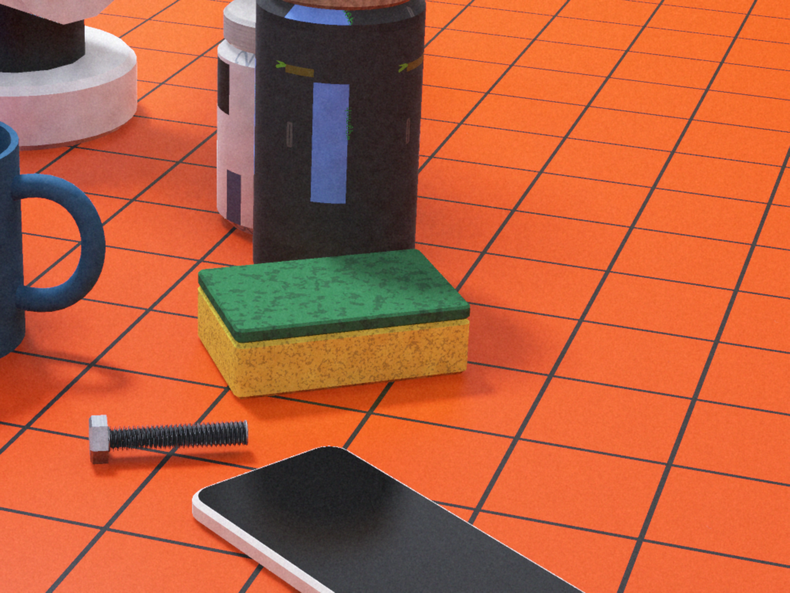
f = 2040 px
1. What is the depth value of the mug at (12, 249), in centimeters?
About 82.6 cm.
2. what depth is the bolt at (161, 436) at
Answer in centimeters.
About 75.7 cm.
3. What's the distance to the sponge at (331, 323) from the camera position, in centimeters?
About 80.6 cm.
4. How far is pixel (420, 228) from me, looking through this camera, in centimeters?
About 98.4 cm.
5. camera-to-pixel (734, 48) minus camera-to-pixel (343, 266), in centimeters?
About 43.1 cm.
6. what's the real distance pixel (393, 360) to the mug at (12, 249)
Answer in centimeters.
About 16.0 cm.
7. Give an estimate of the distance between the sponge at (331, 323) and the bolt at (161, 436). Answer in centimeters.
About 8.9 cm.
